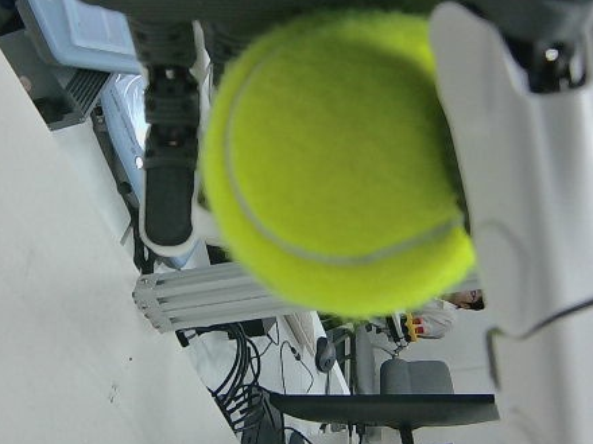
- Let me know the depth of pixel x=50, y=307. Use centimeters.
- Roughly 51.2cm.
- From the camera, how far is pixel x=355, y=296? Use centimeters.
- I'd estimate 11.3cm.
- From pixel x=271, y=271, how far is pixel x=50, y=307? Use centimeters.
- Around 44.7cm.
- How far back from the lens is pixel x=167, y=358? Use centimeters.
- Estimated at 70.8cm.
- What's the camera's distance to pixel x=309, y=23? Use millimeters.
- I'd estimate 99mm.
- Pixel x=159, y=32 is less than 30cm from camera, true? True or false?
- True.
